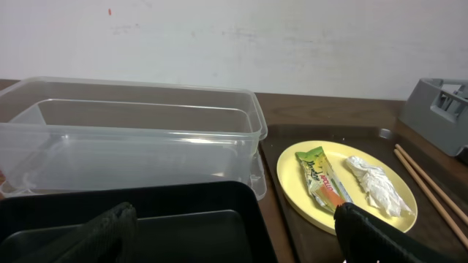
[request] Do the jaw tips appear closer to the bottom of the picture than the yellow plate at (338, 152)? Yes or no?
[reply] yes
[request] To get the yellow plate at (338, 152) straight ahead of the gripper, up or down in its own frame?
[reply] down
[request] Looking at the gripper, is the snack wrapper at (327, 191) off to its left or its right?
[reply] right
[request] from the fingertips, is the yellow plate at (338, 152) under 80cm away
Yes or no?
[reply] yes
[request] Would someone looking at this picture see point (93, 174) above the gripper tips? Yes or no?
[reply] yes
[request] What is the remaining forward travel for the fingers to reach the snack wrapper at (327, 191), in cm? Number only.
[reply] 18.4
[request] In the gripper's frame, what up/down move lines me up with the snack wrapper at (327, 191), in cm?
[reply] down 14.2
